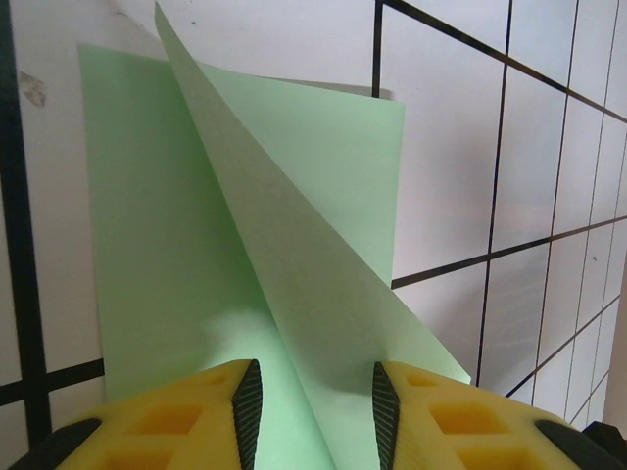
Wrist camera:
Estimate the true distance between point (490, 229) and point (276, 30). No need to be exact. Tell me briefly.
Looks like 0.15 meters.
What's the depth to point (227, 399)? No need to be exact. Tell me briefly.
About 0.07 meters from the camera.
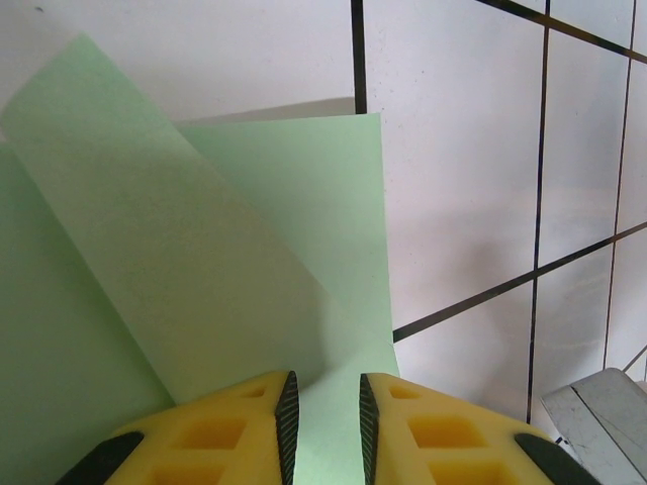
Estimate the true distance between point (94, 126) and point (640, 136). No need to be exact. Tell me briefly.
Looks like 0.29 meters.
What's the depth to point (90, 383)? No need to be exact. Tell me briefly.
About 0.07 meters from the camera.
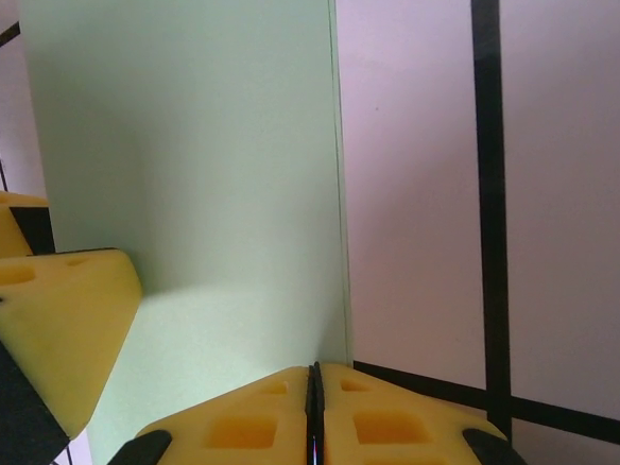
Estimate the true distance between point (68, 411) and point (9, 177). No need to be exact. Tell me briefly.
Looks like 0.13 meters.
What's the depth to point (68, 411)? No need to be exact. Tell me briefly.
About 0.09 meters from the camera.
